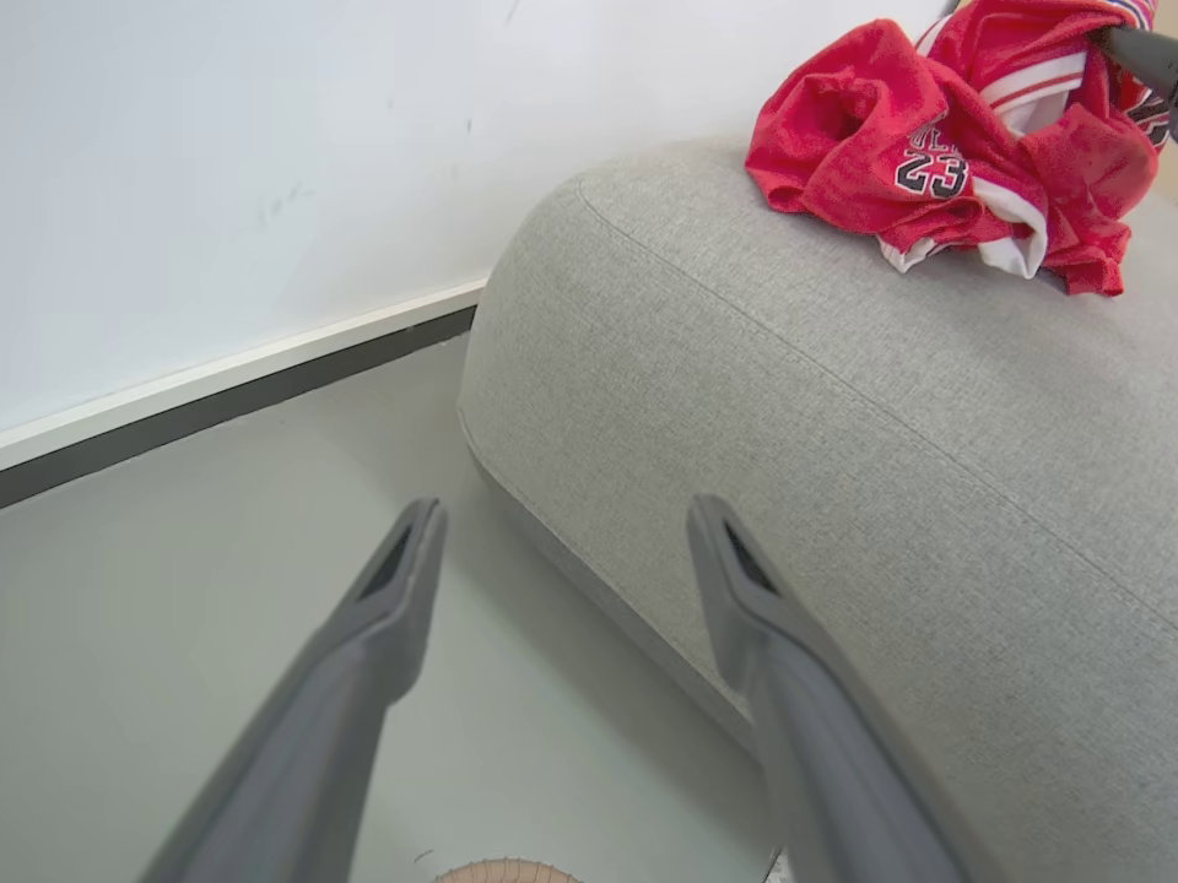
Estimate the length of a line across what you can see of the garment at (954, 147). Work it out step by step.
Physical size ≈ 21.9 cm
Edge pixels: (750, 147), (1157, 147)
Size in the image = 1157 − 750 = 407 px
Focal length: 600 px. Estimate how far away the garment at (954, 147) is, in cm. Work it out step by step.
Distance from the camera = focal length × physical size ÷ size in the image = 600 × 21.9 ÷ 407 = 32.3 cm
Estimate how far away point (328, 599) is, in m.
0.50
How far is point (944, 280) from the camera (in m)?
0.34
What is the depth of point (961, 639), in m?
0.29
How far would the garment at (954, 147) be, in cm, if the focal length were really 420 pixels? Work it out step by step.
Distance from the camera = focal length × physical size ÷ size in the image = 420 × 21.9 ÷ 407 = 22.6 cm
